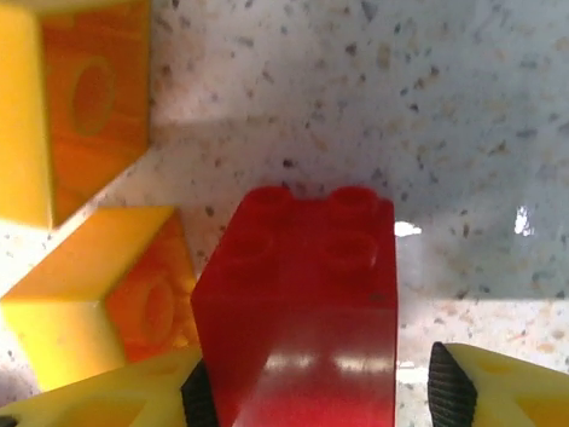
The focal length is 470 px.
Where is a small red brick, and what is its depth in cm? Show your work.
Location: (305, 295)
Edges: (197, 325), (396, 325)
Size in the image = 396 - 197 = 199 px
True size ≈ 3.1 cm
Depth = focal length × true size / size in the image = 470 × 3.1 / 199 = 7.3 cm
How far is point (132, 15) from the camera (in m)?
0.08
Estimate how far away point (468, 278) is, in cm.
10.2
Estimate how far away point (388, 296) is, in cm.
7.2
